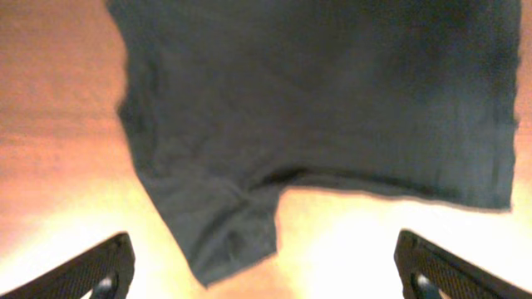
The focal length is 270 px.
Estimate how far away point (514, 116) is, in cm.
39.5
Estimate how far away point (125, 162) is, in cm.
35.3
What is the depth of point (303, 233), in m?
0.380
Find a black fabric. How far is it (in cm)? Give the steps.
Pixel: (341, 95)
Edges: (130, 142), (512, 142)
Size in the image = 512 − 130 = 382 px
True size ≈ 54.5 cm
Distance = focal length × true size / size in the image = 270 × 54.5 / 382 = 38.5 cm
